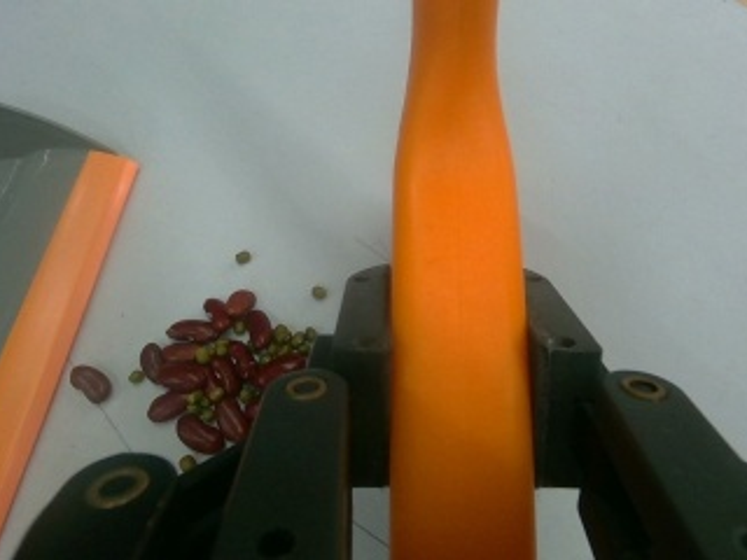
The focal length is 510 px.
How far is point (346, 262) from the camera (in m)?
0.177
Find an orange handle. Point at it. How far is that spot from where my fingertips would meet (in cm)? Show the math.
Where the fingertips would meet: at (438, 309), depth ≈ 11.2 cm
Orange handle: at (463, 437), depth ≈ 7.7 cm
Ahead = object depth − fingertip depth = 7.7 − 11.2 = -3.5 cm
Right of the fingertips ≈ 0.1 cm
Down from the fingertips ≈ 1.7 cm
Distance = √(ahead² + right² + down²) = √((-3.5)² + 0.1² + 1.7²) = 3.9 cm
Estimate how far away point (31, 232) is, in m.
0.185
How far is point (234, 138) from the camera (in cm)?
19.9
